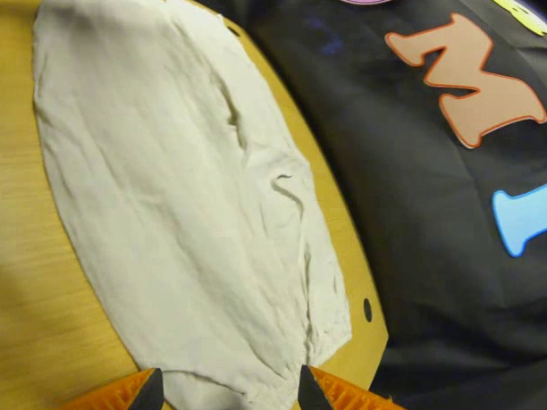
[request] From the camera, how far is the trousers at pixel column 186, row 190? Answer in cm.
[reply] 21
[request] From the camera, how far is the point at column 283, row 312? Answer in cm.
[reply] 25
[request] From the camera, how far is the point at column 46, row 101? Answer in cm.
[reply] 14
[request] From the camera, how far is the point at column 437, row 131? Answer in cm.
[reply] 55
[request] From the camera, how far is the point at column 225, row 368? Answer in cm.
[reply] 17
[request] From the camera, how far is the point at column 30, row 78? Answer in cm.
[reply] 14
